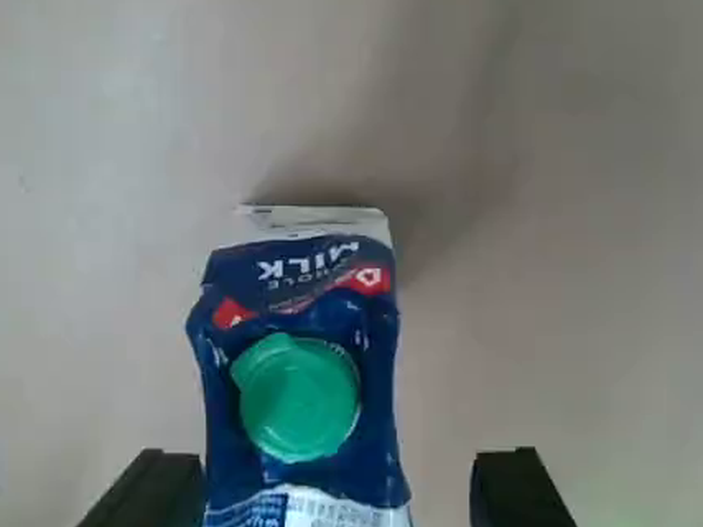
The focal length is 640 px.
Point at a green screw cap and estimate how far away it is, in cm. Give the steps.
Position in the image: (297, 399)
Opposite edges: (284, 333), (313, 459)
Size in pixels = sqrt((313 - 284)**2 + (459 - 333)**2) = 129 px
Actual size ~ 3.5 cm
Distance from the camera = focal length * actual size / size in pixels = 640 * 3.5 / 129 = 17.4 cm
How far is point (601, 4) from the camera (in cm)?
32.7
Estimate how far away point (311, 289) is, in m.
0.18
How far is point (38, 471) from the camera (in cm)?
38.1
